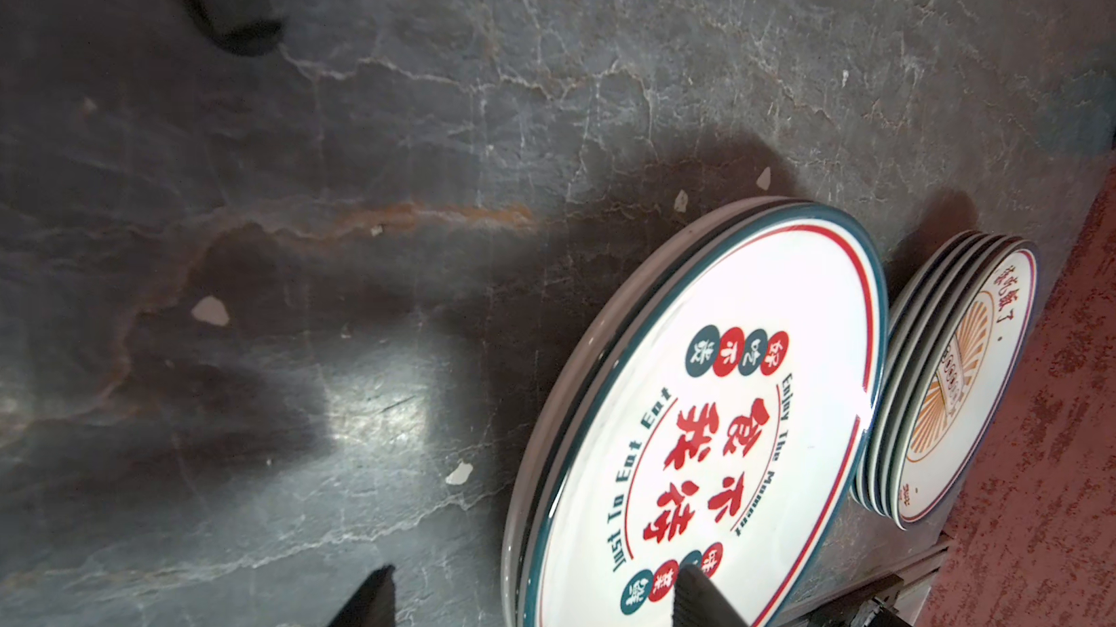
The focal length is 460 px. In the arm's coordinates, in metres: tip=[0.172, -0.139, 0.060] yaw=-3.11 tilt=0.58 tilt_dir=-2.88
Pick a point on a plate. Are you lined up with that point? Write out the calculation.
Plate: at (718, 429)
Going straight down, the gripper lands at: (433, 459)
Offset right in the picture ~ 0.111 m
Offset up in the picture ~ -0.016 m, ignoring height (the point only appears above the landing spot because of the viewpoint)
Picture right, in the arm's axes = (cos(yaw), sin(yaw)) = (cos(-3.11), sin(-3.11)) = (-1.000, -0.032)
Picture up, in the arm's axes = (-sin(yaw), cos(yaw)) = (0.032, -1.000)
Move = offset right * picture right + offset up * picture up = 0.111 * (-1.000, -0.032) + (-0.016) * (0.032, -1.000) = (-0.112, 0.012) m
New position = tip + move = (0.172, -0.139) + (-0.112, 0.012) = (0.060, -0.127) m
Distance to move = sqrt((-0.112)**2 + 0.012**2) = 0.113 m
Lined up (within 0.02 m)? 0.113 >= 0.02, so no
